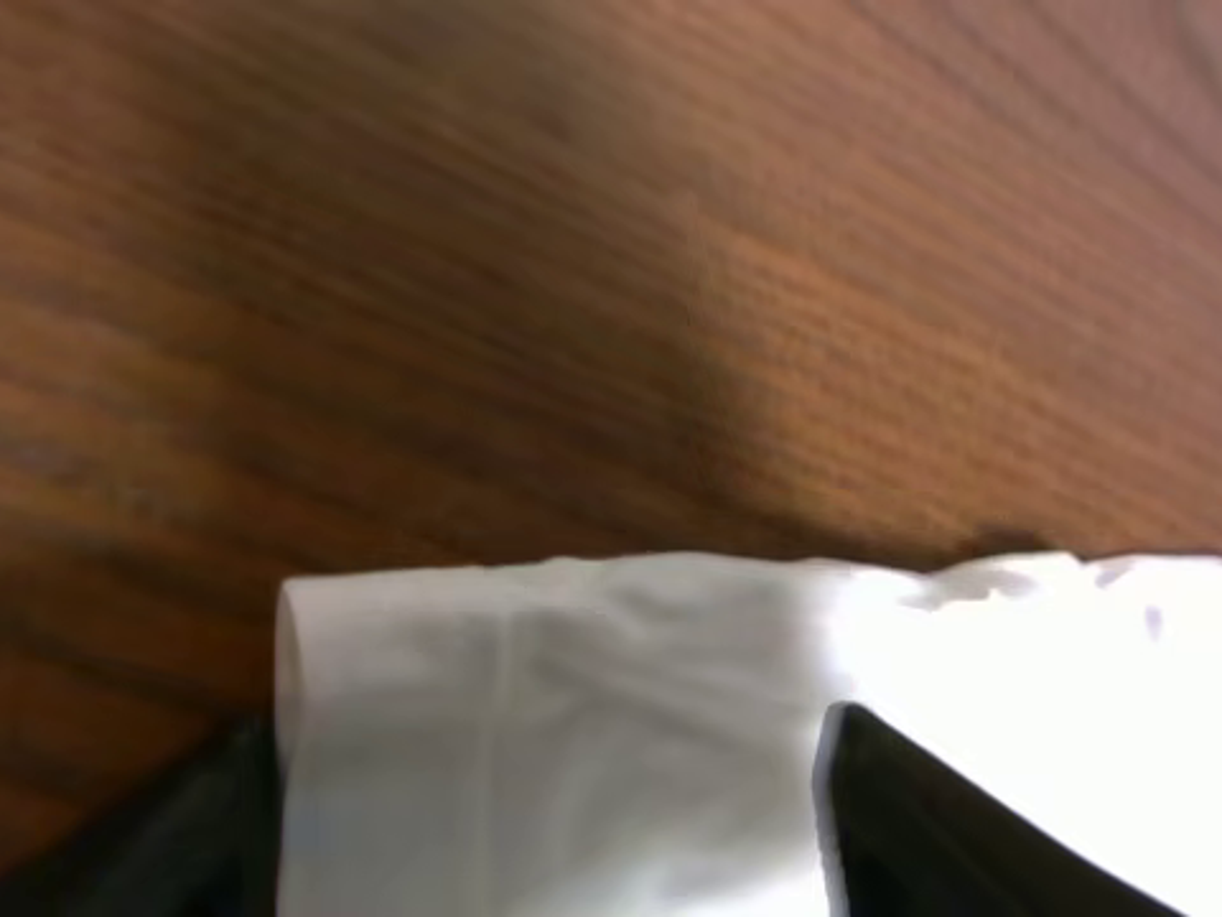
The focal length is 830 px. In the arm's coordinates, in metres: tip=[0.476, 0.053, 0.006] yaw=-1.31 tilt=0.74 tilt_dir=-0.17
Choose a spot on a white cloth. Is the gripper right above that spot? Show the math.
White cloth: pixel (551, 714)
Going straight down, the gripper lands at: (496, 742)
Gap right in the picture ≈ 0.007 m
Gap up in the picture ≈ 0.003 m
Picture right, in the arm's axes = (cos(yaw), sin(yaw)) = (cos(-1.31), sin(-1.31)) = (0.258, -0.966)
Picture up, in the arm's axes = (-sin(yaw), cos(yaw)) = (0.966, 0.258)
Move = gap right * picture right + gap up * picture up = 0.007 * (0.258, -0.966) + 0.003 * (0.966, 0.258) = (0.005, -0.006) m
Target = tip + move = (0.476, 0.053) + (0.005, -0.006) = (0.481, 0.047) m
Length of the move = sqrt(0.005^2 + (-0.006)^2) = 0.008 m
Lined up (within 0.02 m)? 0.008 < 0.02, so yes
